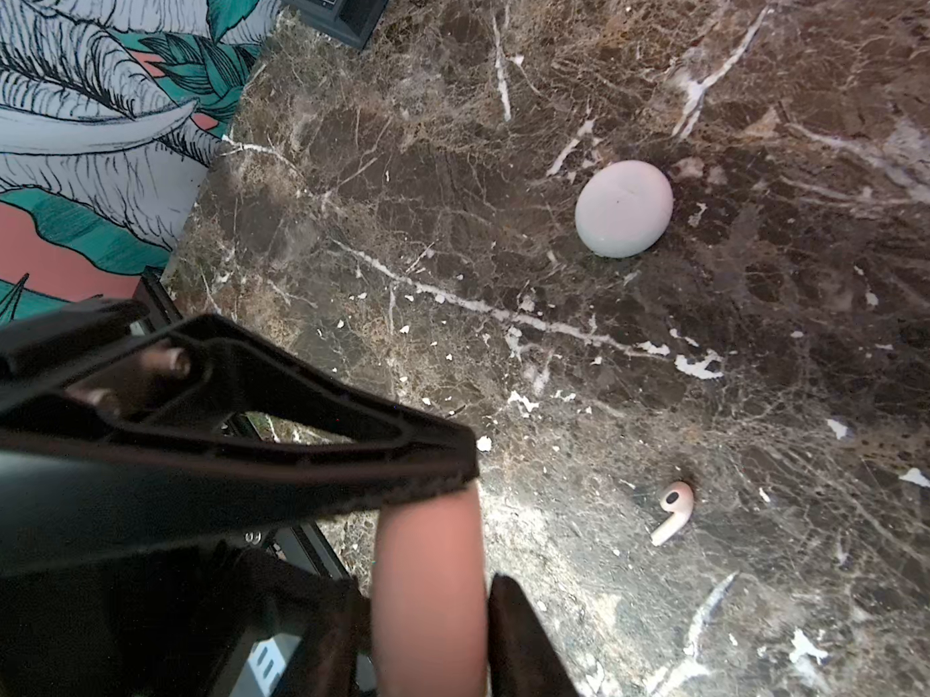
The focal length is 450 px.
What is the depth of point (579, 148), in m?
0.284
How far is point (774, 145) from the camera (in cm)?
22.5
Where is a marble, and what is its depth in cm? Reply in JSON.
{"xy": [828, 343], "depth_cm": 20.2}
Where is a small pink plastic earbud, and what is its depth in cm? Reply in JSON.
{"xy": [676, 500], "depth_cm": 21.4}
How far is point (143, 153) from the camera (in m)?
0.545
